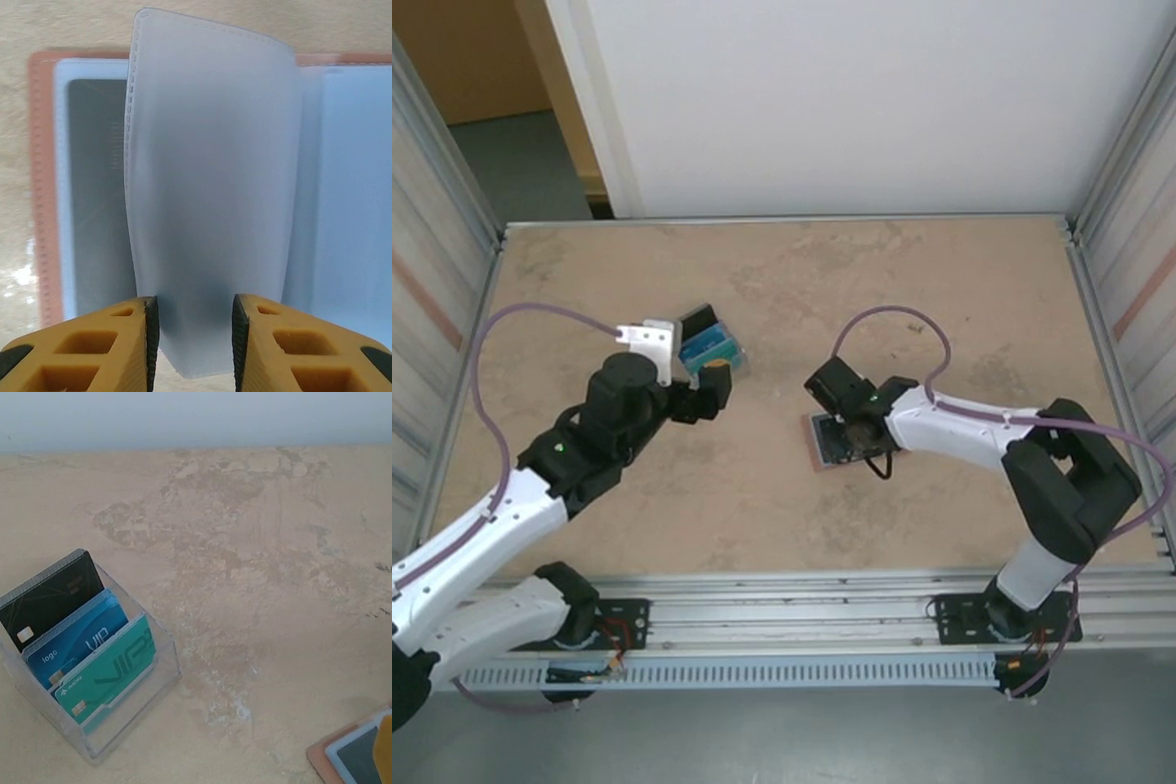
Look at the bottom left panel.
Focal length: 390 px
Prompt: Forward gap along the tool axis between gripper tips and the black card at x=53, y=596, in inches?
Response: Approx. 8.0 inches

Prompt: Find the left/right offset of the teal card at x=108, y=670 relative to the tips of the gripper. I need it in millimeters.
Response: Left by 53 millimeters

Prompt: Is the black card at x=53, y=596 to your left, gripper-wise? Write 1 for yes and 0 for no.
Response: 1

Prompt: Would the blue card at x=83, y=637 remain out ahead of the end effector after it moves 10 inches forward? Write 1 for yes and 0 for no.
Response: 0

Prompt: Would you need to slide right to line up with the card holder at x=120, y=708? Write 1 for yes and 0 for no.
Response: 0

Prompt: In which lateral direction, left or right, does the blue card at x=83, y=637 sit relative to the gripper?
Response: Left

